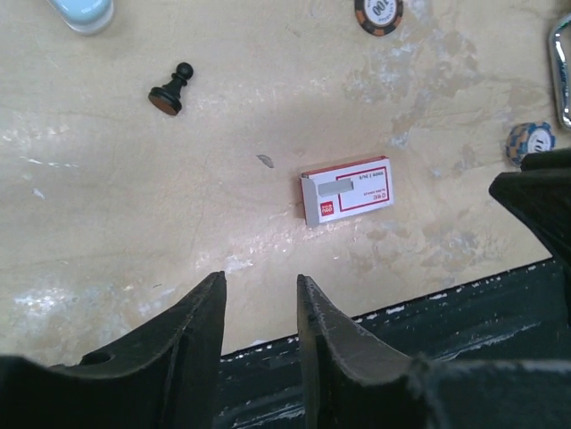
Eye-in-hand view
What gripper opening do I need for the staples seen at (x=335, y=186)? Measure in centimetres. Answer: 3.9
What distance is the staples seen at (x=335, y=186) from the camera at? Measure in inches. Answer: 11.0
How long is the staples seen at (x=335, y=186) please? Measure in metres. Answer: 0.070
